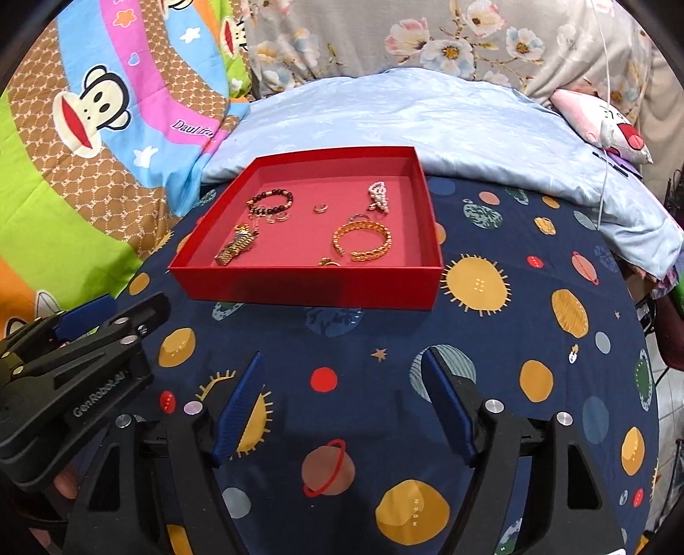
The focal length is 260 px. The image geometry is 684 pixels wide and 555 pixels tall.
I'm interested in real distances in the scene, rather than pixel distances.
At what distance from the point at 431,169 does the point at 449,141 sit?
90 mm

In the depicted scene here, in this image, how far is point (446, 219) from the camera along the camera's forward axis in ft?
0.940

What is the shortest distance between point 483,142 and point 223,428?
0.521m

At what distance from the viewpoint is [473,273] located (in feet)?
0.754

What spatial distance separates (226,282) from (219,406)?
0.517ft

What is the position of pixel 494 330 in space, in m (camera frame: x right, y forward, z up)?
(0.124, 0.190, -0.035)

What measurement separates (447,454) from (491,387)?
5.9 cm

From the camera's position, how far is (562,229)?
266 millimetres

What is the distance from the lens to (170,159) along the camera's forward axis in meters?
0.377

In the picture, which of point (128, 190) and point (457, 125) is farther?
point (457, 125)

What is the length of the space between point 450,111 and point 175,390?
0.758 meters

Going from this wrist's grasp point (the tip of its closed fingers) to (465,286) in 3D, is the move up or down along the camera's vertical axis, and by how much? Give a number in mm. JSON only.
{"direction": "up", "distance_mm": 37}

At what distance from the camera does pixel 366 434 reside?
0.512 feet

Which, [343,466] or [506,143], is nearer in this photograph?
[343,466]

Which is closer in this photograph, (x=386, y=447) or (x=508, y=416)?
(x=508, y=416)

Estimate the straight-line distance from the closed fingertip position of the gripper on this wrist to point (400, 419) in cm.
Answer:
7.1

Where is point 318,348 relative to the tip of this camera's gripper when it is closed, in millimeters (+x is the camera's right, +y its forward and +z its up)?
(-20, 70, -11)

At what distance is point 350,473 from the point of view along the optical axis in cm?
14.0

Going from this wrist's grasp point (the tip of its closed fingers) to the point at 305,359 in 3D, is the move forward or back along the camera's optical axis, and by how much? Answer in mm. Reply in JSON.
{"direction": "forward", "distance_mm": 66}

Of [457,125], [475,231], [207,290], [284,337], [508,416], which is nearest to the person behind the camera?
[508,416]

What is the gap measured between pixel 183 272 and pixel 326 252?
0.469 ft

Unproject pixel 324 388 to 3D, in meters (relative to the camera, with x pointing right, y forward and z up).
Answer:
(-0.014, 0.180, -0.072)

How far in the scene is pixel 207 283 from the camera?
0.218 meters

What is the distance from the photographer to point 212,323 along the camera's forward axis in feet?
0.738

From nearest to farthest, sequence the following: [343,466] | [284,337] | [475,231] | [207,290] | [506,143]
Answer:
[343,466] → [284,337] → [207,290] → [475,231] → [506,143]

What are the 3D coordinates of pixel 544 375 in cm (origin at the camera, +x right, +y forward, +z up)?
(16.1, 15.8, -7.0)

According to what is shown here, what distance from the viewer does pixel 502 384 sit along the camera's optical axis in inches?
6.36
